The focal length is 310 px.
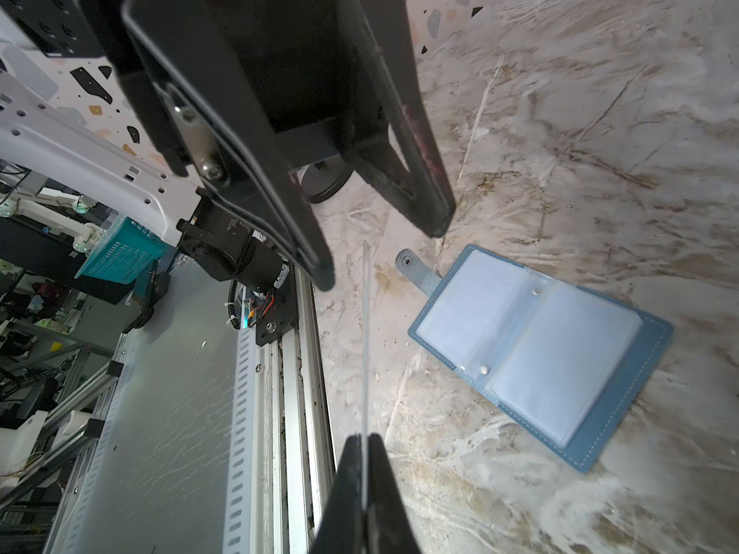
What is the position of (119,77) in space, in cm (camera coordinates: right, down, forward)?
(-8.5, -6.3, 10.3)

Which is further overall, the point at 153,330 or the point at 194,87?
the point at 153,330

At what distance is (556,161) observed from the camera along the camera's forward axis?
11.80 inches

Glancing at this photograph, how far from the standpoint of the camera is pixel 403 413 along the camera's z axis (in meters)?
0.268

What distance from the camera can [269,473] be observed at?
12.36 inches

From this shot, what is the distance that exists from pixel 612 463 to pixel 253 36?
0.868ft

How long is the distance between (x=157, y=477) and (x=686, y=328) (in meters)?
0.569

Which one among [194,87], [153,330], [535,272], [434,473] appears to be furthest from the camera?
[153,330]

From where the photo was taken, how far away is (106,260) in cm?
74.2

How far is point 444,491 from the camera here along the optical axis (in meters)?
0.225

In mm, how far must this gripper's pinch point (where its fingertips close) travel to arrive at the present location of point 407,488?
180

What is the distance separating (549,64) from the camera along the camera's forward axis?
36.4 centimetres

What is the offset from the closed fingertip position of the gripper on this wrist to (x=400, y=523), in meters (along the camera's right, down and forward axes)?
(0.009, -0.003, -0.032)

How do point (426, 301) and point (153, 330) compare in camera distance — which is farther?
point (153, 330)

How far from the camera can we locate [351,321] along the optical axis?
1.155 ft

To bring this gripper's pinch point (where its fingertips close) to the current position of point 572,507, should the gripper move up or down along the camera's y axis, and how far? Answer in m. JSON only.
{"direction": "down", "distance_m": 0.077}

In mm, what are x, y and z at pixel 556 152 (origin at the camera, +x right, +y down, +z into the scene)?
(182, -114, 305)

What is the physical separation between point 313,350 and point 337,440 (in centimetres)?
10.7

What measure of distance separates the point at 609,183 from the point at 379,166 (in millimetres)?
244

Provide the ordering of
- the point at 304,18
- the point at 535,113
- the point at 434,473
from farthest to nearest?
the point at 535,113 → the point at 434,473 → the point at 304,18

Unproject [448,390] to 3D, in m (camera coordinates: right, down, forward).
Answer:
(0.065, 0.087, 0.257)

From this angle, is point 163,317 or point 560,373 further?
point 163,317

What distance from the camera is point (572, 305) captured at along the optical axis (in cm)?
22.3

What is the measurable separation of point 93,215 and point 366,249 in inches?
44.83

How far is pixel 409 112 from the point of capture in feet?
0.293

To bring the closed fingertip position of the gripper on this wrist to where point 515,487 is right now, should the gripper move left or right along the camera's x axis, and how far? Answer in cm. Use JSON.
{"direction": "right", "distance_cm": 9.7}

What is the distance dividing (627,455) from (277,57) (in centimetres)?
25.9
